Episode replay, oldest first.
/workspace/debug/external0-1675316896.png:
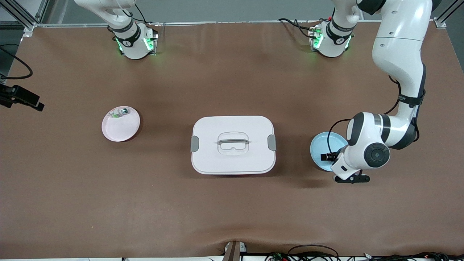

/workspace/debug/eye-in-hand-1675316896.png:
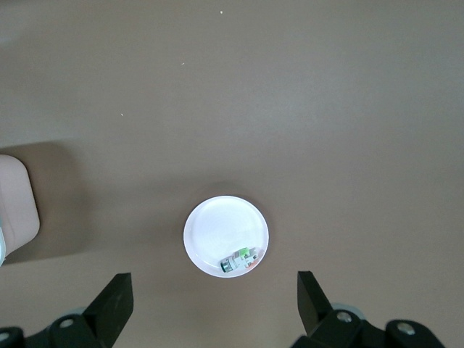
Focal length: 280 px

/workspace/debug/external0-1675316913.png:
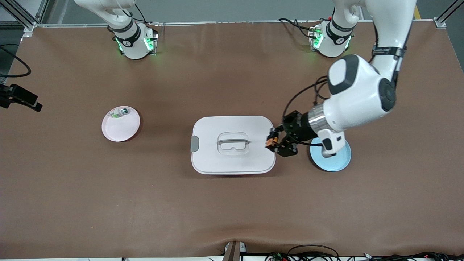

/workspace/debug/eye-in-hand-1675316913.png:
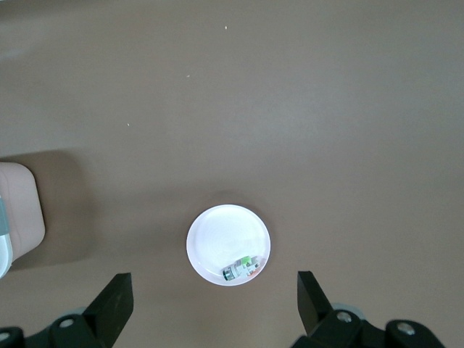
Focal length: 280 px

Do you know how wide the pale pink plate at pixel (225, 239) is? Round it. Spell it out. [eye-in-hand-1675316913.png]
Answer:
nineteen centimetres
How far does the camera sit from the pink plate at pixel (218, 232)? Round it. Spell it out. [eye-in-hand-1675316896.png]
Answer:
sixty-two centimetres
